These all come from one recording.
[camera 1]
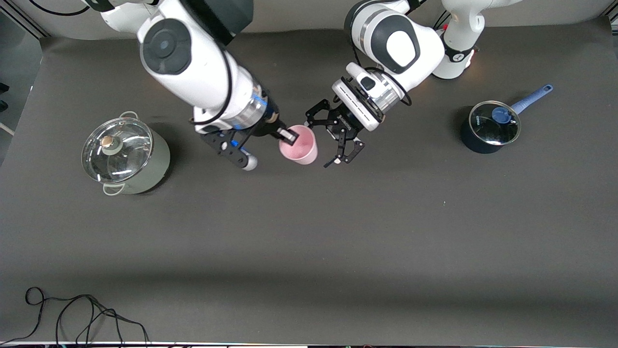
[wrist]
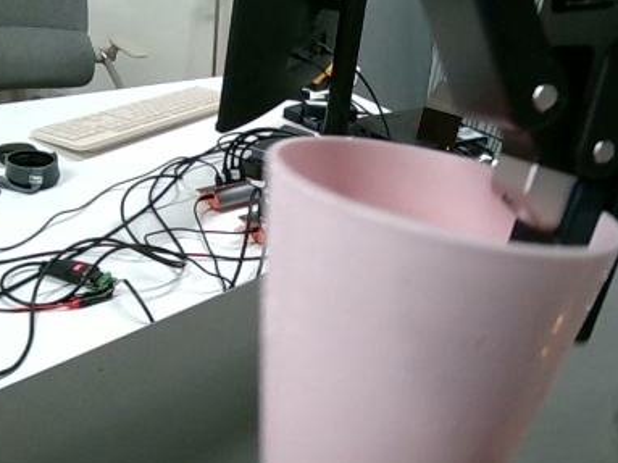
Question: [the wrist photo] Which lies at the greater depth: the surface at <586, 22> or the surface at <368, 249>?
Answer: The surface at <586, 22>

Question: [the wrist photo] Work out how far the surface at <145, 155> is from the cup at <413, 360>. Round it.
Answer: 105 centimetres

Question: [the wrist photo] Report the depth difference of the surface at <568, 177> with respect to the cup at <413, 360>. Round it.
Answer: 3 centimetres

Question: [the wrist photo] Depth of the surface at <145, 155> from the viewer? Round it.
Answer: 115 centimetres

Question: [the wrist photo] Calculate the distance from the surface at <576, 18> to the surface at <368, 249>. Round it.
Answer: 9 centimetres

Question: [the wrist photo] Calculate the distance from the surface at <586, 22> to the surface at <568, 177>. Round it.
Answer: 4 centimetres

